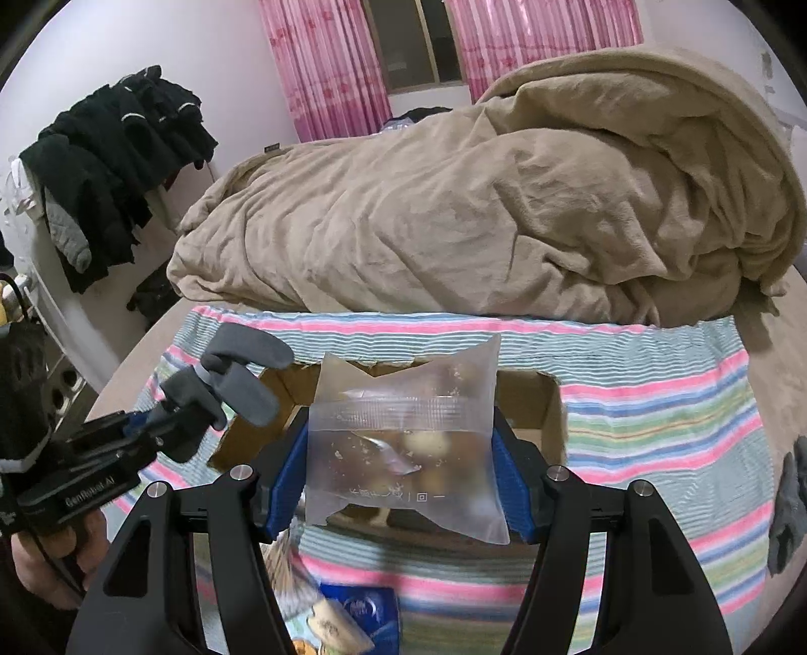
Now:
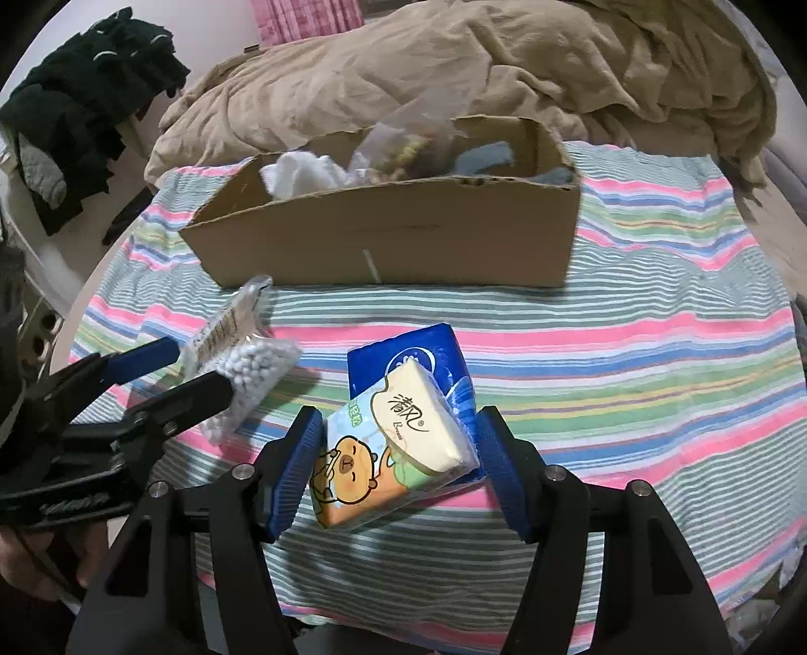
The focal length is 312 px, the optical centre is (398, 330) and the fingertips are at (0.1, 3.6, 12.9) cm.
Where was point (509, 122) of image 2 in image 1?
[524, 376]
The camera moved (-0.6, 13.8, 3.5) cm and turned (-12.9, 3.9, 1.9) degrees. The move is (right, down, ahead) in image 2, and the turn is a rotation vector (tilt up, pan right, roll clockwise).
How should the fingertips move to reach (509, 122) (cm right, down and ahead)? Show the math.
In image 1: (524, 376)
Lens distortion: too large to triangulate
Depth ≈ 18.5 cm
Right of the camera ≈ 8.3 cm
Down from the camera ≈ -15.6 cm
Offset = (right, down, depth) - fingertips = (8.3, -15.6, 18.5) - (0.1, 3.6, 12.9) = (8.2, -19.2, 5.6) cm
Between the fingers? no
